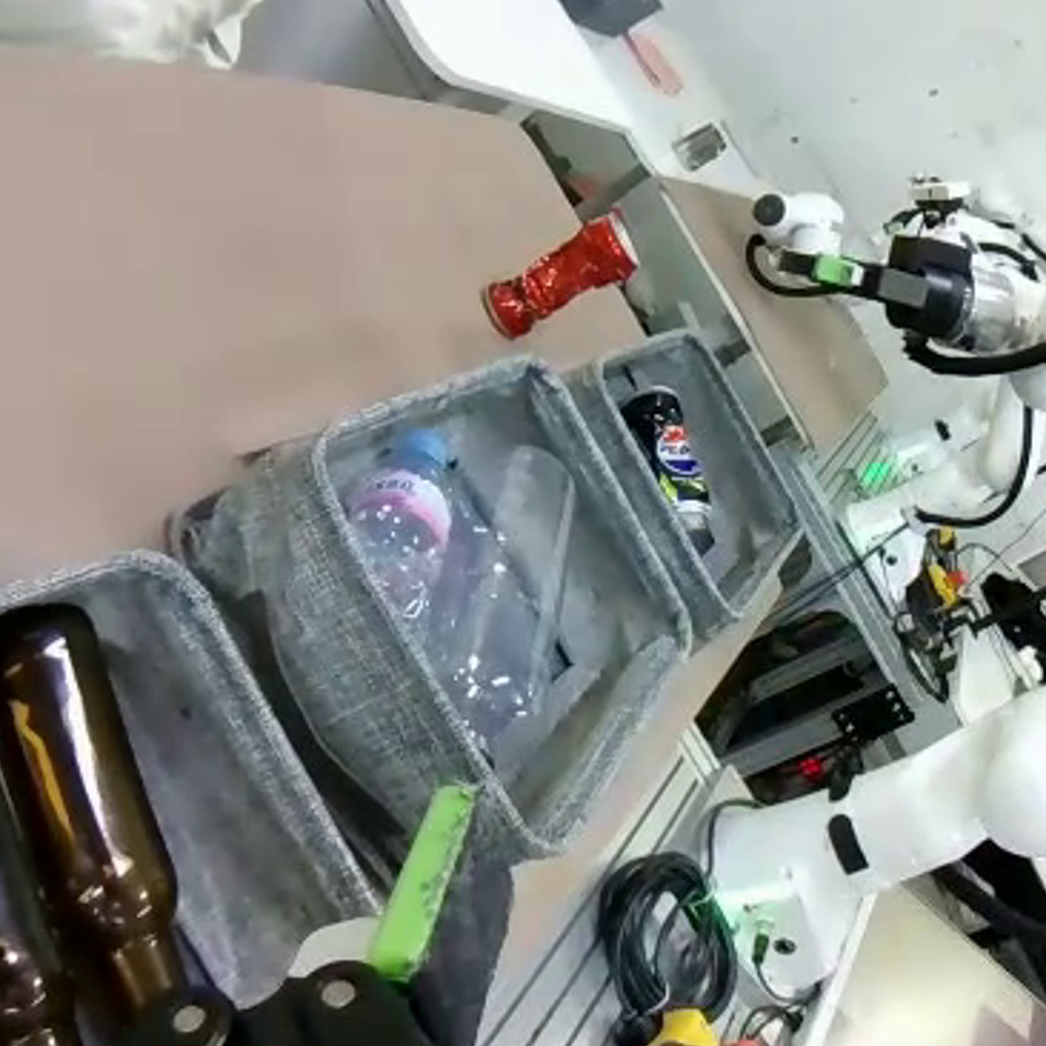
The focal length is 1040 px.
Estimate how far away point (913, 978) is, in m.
1.061
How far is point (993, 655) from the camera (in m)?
2.525
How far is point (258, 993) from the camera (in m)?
0.375
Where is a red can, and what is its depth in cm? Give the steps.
Position in the image: (555, 278)
Opposite edges: (487, 313), (629, 240)
Apparent size = √((629 - 487)² + (313 - 240)²) = 160 px
Physical size ≈ 13.0 cm
Depth = focal length × physical size / apparent size = 1040 × 13.0 / 160 = 84.5 cm
